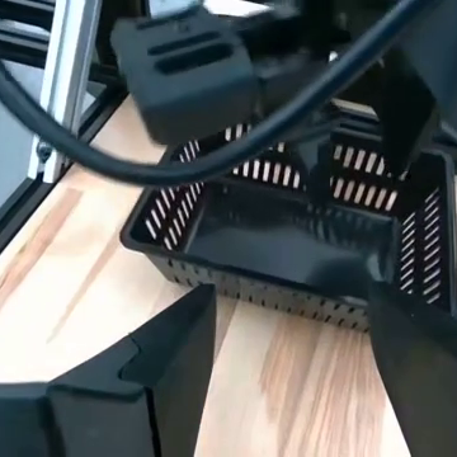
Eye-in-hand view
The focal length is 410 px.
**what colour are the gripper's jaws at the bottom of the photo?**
the gripper's jaws are black.

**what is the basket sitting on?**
a wooden surface

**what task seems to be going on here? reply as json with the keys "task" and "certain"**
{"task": "a gripper is working around a basket, maybe to move it or put something in it", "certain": false}

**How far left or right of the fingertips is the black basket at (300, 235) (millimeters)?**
22 millimetres right

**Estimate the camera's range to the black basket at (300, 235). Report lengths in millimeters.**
271 millimetres

